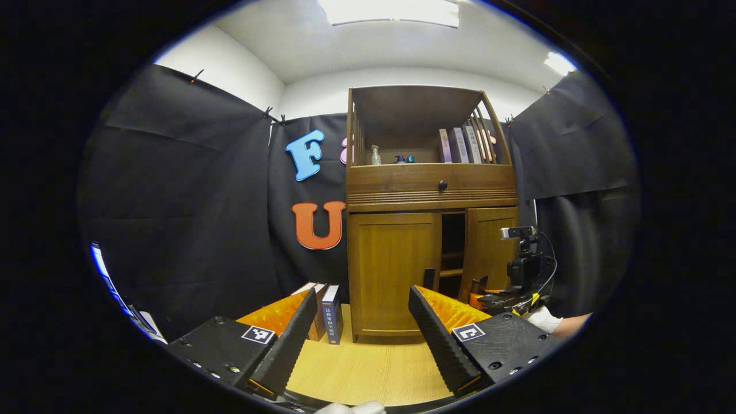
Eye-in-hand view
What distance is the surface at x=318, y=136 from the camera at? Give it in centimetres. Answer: 99.1
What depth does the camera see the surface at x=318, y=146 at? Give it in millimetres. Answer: 988
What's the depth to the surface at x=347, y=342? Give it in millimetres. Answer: 516
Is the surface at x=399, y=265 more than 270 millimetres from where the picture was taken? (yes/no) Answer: yes
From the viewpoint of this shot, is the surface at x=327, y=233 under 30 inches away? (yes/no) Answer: no
